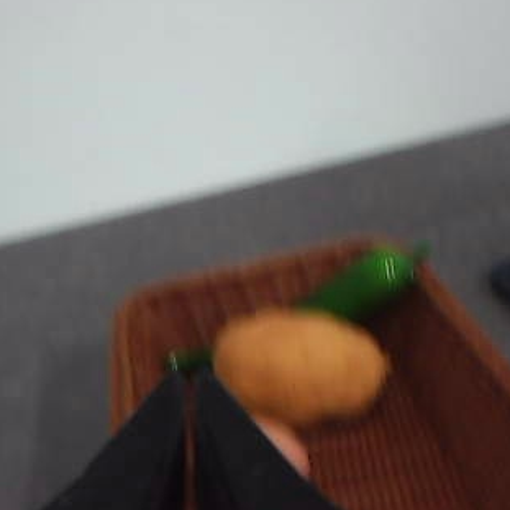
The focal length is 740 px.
1. Measure the lumpy orange-yellow fruit at (x=295, y=368) to the wicker basket at (x=459, y=471), straight line. Use centimeters. A rough figure will do.
9cm
2. Teleop here, how wide is the lumpy orange-yellow fruit at (x=295, y=368) so I can set the jaws? Use centimeters. A rough figure will do.
6cm
3. Distance of the wicker basket from the lens? Use centimeters. A rough figure will do.
37cm
